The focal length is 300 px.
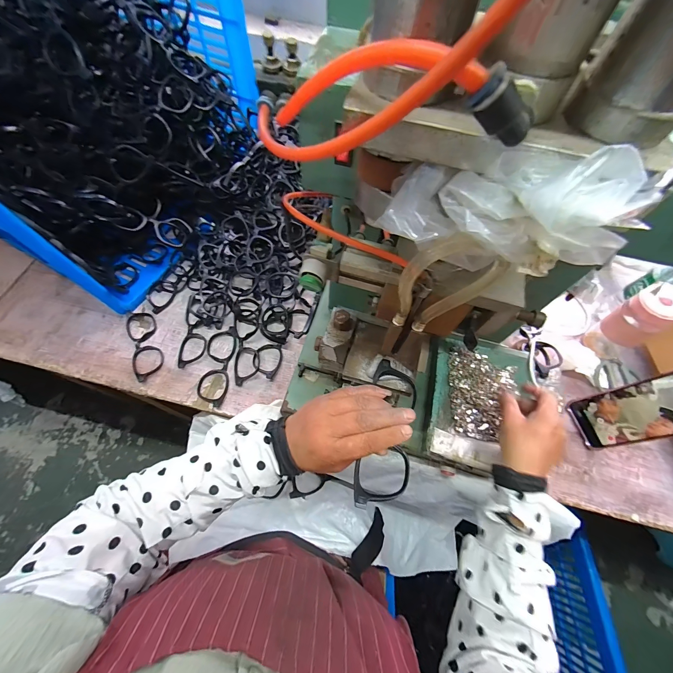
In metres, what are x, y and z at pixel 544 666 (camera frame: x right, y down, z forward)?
(0.190, 0.303, 0.272)

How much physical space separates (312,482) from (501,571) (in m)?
0.283

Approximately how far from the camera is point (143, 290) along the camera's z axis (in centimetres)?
54.9

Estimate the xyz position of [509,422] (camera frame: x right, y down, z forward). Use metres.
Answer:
(0.212, 0.105, 0.363)

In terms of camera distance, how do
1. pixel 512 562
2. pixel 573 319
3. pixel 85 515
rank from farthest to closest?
pixel 573 319 > pixel 512 562 > pixel 85 515

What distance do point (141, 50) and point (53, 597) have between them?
2.228ft

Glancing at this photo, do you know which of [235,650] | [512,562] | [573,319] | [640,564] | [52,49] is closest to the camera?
[235,650]

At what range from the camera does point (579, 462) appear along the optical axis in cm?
46.7

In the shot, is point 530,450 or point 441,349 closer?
point 530,450

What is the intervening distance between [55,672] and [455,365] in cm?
46.8

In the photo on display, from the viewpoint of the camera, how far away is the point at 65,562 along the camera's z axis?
8.81 inches

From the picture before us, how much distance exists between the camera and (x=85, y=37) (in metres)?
0.470

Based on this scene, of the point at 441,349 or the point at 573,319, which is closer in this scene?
the point at 441,349

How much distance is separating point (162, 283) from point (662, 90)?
647 millimetres

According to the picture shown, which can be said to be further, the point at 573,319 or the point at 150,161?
the point at 573,319

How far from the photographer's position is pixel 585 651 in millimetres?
688

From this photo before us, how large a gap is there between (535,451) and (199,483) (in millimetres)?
358

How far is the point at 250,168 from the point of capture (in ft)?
1.898

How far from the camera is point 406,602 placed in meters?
0.766

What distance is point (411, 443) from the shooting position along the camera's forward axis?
428 millimetres

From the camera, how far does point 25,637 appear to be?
0.180 meters

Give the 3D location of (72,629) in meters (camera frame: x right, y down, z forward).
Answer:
(-0.176, 0.195, 0.197)

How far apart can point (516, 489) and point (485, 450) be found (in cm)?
8.6
